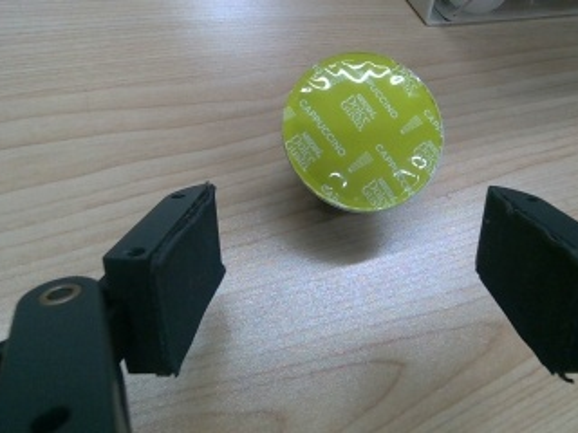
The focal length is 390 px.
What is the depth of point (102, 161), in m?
0.144
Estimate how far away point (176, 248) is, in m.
0.076
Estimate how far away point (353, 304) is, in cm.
13.1
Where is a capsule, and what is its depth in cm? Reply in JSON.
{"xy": [362, 132], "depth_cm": 12.3}
